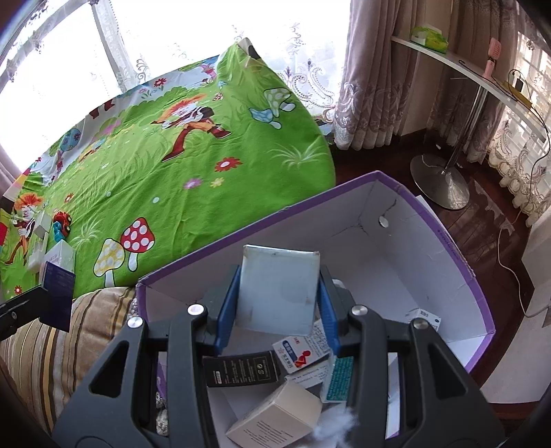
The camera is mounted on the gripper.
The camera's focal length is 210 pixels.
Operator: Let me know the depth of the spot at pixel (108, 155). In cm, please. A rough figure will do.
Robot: roughly 35 cm
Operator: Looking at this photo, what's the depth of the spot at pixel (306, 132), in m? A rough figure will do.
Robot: roughly 0.27 m
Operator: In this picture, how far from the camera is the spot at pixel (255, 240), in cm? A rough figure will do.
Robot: roughly 21 cm
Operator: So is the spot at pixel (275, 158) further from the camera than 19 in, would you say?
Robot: nope
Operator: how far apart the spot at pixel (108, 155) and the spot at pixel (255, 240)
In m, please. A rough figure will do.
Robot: roughly 0.42 m
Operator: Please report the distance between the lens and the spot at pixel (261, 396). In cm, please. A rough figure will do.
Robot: roughly 19 cm
